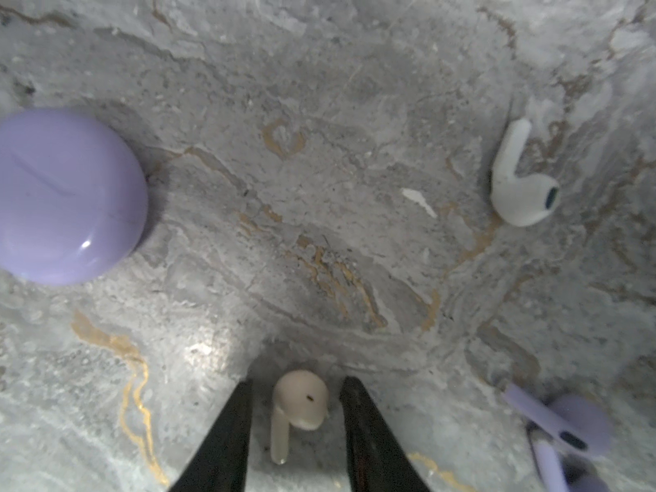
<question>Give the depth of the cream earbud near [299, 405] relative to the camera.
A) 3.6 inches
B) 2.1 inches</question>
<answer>A</answer>
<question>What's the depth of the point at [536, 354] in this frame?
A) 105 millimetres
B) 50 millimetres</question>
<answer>A</answer>
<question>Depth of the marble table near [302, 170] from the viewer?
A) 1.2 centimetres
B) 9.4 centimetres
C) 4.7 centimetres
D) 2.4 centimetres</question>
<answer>B</answer>
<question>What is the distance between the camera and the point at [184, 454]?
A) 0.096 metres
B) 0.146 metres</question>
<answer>A</answer>
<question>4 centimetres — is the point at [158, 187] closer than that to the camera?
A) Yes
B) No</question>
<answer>B</answer>
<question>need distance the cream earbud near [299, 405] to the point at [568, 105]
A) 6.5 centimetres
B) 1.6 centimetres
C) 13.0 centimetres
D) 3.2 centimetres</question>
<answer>C</answer>
